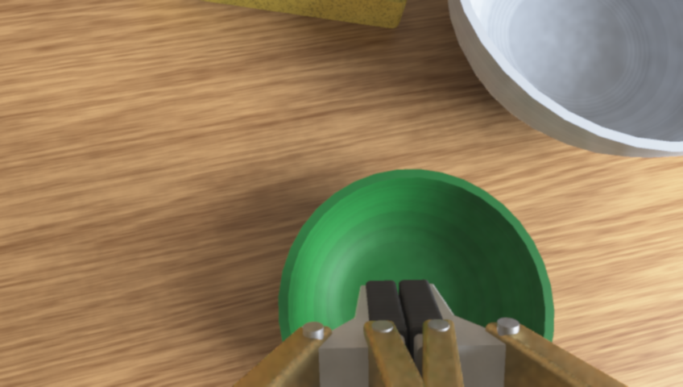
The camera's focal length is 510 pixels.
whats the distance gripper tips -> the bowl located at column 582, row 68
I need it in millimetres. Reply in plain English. The straight-line distance between the gripper tips and the bowl located at column 582, row 68 is 139 millimetres.
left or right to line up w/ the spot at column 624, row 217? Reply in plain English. Relative to the end effector, the spot at column 624, row 217 falls on the right.
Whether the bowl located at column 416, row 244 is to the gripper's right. Yes.
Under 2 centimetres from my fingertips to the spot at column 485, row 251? No.
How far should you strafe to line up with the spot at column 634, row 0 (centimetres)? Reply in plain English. The side-to-side move that centers the gripper on the spot at column 634, row 0 is 10.9 centimetres to the right.
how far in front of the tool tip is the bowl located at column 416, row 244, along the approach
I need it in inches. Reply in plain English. Moving straight along its axis, the tool tip reaches the level of the bowl located at column 416, row 244 after 1.9 inches.
